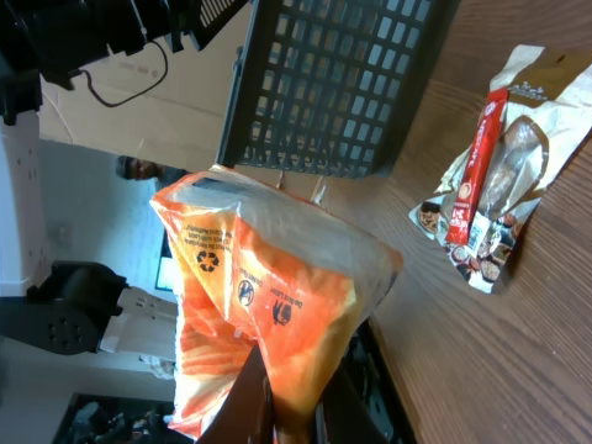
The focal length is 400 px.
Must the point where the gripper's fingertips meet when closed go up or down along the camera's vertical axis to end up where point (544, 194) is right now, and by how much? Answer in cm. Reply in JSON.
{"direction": "up", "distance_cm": 5.9}

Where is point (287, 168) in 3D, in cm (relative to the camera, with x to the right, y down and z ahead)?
(-1.2, -8.2, 61.4)

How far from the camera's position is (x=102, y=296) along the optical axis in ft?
1.48

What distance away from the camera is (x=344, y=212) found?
32.63 inches

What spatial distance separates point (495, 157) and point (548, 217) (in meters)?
0.07

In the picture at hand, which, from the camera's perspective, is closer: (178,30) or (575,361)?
(575,361)

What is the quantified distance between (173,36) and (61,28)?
0.09 metres

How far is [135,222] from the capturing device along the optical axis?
155.07 inches

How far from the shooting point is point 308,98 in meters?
0.57

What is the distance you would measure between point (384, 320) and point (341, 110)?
1.024 ft

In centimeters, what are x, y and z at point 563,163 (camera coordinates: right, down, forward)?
(22.3, -4.9, 32.8)

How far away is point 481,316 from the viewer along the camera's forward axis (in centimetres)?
39.1

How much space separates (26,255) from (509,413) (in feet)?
1.58

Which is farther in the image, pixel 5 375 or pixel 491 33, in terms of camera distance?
pixel 5 375

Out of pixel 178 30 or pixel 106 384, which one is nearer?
pixel 178 30

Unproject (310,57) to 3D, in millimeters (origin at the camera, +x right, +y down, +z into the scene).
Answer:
(19, -226, 545)

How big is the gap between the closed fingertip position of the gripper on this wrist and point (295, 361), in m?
0.02

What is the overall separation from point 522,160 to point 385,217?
0.987 feet

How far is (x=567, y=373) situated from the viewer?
29.2 centimetres

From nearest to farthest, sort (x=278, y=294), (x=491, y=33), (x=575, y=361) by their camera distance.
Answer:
(x=278, y=294), (x=575, y=361), (x=491, y=33)

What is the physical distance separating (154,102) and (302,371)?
2.980 ft

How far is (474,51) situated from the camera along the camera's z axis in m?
0.50

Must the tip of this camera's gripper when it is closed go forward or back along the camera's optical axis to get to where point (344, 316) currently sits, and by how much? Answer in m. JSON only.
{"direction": "back", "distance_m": 0.021}

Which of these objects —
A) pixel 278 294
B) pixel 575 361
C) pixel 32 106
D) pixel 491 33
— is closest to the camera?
pixel 278 294

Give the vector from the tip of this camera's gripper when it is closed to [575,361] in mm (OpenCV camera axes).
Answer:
(204, 69, 194)

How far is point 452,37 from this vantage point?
0.55 meters

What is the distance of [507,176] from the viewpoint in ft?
1.18
